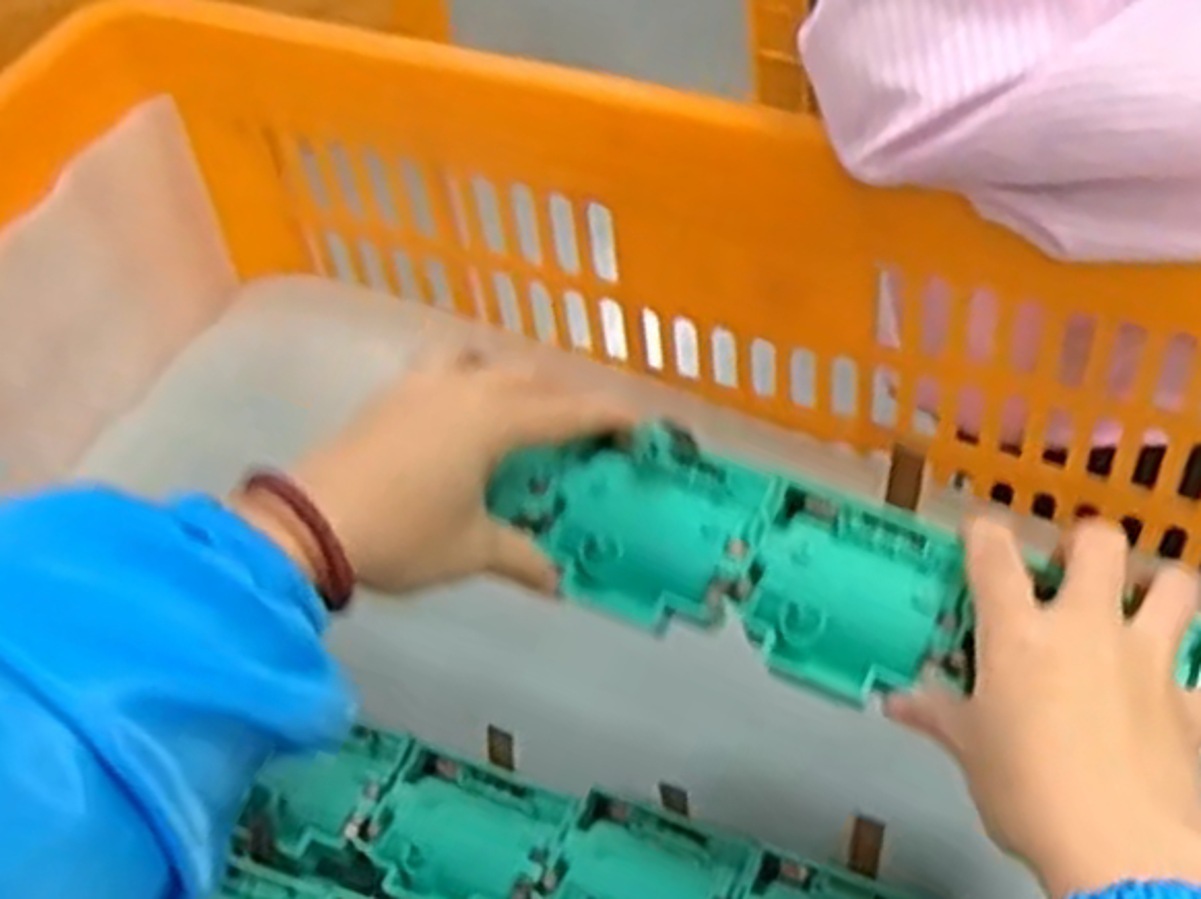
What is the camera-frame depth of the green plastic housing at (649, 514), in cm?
49.7
